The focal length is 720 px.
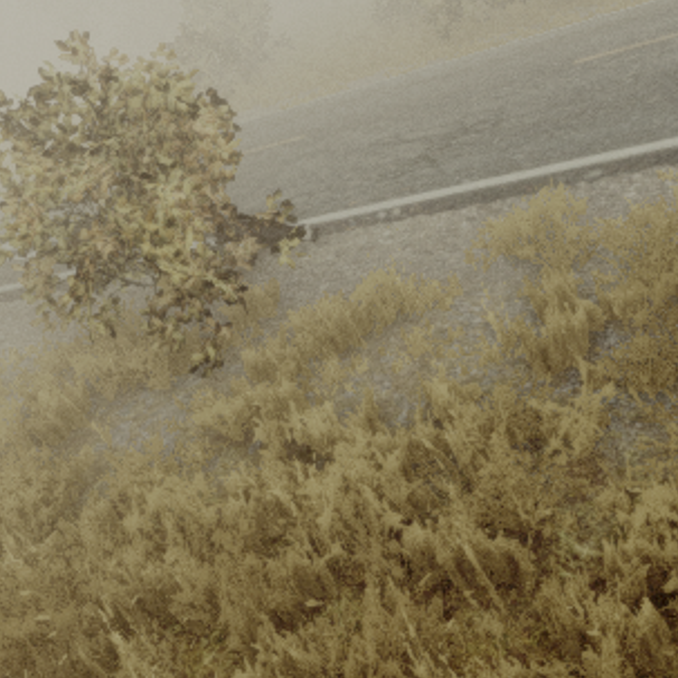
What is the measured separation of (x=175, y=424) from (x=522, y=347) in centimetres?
254

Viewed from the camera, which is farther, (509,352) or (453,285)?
(453,285)

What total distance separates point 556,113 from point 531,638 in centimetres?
640

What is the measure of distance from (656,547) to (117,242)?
4.15 metres

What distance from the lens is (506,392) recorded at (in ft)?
13.6

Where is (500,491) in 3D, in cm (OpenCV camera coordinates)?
(78, 72, 399)

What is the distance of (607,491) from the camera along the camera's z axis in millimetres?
3865

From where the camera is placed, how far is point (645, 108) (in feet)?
25.0

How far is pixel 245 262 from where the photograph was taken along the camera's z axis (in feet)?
24.0

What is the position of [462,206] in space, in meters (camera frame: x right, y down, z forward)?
(1.22, -1.37, 7.33)

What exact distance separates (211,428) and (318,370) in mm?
928

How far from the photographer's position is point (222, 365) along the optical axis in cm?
606

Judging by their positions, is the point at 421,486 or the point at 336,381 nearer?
the point at 421,486

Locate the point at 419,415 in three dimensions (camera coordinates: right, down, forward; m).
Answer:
(0.44, 0.40, 4.45)

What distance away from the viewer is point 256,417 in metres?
5.16

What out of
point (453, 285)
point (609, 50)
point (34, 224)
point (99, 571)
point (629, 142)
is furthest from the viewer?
point (609, 50)

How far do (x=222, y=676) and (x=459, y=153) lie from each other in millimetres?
6136

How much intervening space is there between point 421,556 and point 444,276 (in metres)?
2.91

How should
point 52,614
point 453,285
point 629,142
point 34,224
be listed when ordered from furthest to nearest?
1. point 629,142
2. point 453,285
3. point 34,224
4. point 52,614

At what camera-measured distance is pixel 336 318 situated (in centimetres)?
566

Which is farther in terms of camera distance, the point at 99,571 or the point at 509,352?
the point at 509,352

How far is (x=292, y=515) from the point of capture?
14.2ft
